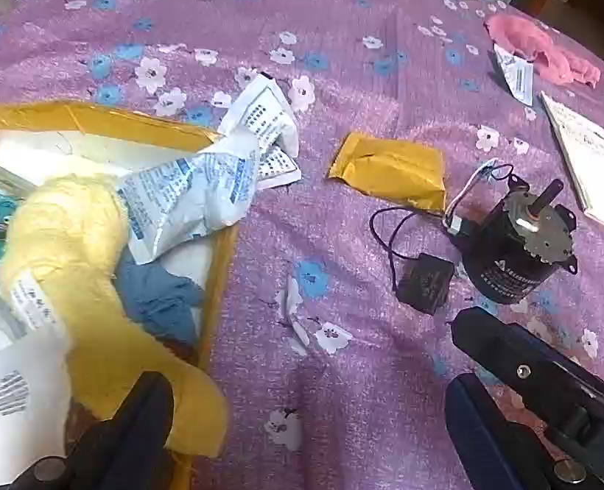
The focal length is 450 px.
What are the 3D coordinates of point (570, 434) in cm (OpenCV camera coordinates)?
(8.4, 5.9, 11.4)

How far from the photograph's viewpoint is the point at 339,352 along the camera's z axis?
0.235 m

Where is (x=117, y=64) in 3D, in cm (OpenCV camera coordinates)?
(-13.5, -13.3, 29.4)

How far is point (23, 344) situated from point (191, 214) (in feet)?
0.327

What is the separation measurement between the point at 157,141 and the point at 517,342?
214 mm

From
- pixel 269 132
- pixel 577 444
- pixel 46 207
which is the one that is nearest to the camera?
pixel 577 444

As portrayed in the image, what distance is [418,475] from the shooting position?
206 mm

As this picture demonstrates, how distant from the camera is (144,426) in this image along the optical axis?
91mm

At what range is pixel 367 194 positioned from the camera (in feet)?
1.001

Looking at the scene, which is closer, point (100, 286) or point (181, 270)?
point (100, 286)

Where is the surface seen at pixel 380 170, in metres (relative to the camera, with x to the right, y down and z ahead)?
(0.051, -0.049, 0.291)

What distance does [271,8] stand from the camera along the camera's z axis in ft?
1.425

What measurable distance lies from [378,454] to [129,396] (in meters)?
0.156

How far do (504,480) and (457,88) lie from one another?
1.417 ft

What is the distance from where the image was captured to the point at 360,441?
0.691 ft

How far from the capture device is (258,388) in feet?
0.708

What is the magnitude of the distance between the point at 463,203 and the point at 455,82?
0.186 metres

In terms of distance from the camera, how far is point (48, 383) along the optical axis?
127 millimetres

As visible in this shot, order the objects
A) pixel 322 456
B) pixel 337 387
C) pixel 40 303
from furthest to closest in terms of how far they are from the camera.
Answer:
pixel 337 387
pixel 322 456
pixel 40 303

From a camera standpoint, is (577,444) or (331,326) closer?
(577,444)

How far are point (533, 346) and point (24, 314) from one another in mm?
186

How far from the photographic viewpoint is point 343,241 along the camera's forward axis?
273 mm

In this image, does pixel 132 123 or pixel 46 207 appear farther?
pixel 132 123
